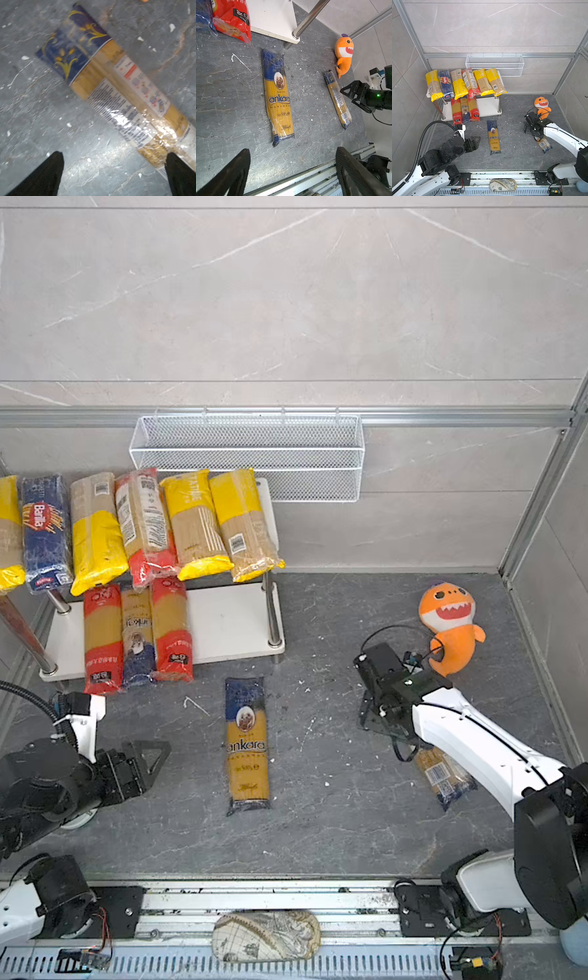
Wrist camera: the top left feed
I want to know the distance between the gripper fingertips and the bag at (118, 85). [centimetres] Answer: 7.2 centimetres in a straight line.
